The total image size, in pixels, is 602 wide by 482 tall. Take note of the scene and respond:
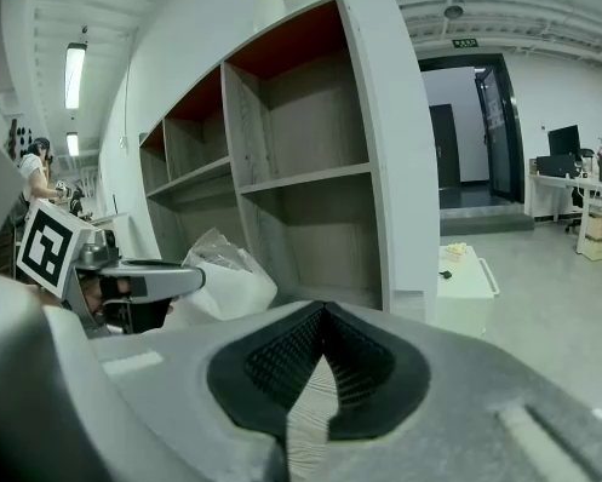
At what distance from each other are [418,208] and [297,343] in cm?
32.2

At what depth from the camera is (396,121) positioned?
0.839 feet

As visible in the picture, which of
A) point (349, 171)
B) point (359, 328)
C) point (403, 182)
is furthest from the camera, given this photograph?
point (403, 182)

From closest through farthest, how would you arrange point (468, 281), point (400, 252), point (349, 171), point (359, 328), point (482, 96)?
1. point (359, 328)
2. point (349, 171)
3. point (400, 252)
4. point (468, 281)
5. point (482, 96)

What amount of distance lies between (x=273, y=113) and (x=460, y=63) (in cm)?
350.5

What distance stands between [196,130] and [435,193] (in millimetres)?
703

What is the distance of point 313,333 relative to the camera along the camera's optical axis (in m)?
0.102

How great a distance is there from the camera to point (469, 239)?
1.743 m

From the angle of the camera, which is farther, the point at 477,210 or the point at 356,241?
the point at 477,210

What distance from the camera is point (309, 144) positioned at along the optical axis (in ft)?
1.177

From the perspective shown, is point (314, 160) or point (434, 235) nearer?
point (434, 235)

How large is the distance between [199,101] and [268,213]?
36.8cm

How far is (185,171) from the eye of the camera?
1.663 feet

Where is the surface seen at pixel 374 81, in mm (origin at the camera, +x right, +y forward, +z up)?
(129, 243, 293)

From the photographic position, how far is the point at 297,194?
41.5 centimetres

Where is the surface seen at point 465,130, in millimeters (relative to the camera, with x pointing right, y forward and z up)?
(2983, 2142, 1965)

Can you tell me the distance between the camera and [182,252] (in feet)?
2.588

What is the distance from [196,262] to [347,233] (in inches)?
11.37

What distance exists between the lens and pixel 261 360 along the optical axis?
6.4 centimetres

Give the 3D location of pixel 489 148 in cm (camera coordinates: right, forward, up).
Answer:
(327.7, 191.9, 153.1)

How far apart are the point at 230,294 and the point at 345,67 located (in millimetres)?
432

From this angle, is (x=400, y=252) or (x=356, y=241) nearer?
(x=400, y=252)

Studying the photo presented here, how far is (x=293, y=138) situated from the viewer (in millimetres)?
372
